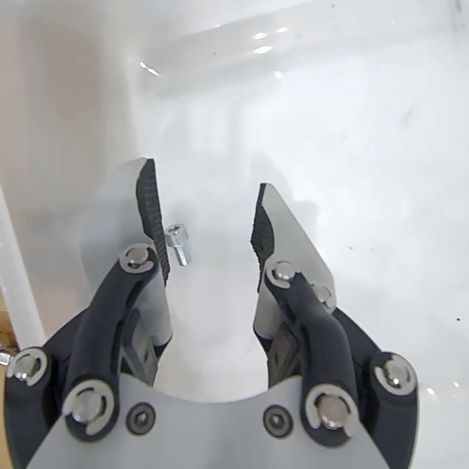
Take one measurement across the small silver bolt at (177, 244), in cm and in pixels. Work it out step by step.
True size ≈ 2.3 cm
Edges: (175, 223), (179, 264)
Apparent size = √((179 - 175)² + (264 - 223)²) = 41 px
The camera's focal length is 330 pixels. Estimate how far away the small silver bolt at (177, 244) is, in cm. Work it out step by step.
Depth = focal length × true size / apparent size = 330 × 2.3 / 41 = 18.5 cm
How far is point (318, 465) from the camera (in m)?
0.052
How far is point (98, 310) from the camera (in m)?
0.079
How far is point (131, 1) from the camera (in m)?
0.169
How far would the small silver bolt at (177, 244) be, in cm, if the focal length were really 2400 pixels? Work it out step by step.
Depth = focal length × true size / apparent size = 2400 × 2.3 / 41 = 134.6 cm
